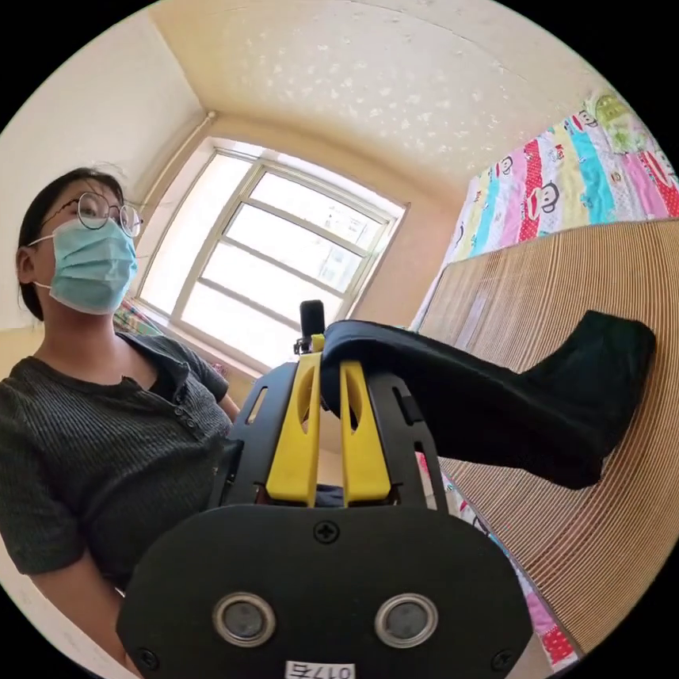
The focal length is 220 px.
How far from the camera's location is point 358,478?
2.37 inches

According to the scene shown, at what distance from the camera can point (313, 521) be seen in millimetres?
42

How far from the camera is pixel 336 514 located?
44mm

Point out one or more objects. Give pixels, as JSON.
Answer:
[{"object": "black pants", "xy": [500, 417]}, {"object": "window", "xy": [278, 250]}, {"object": "straw mat", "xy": [619, 528]}]

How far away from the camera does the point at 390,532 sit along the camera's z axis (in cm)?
4.0

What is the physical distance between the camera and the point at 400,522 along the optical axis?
1.66 inches
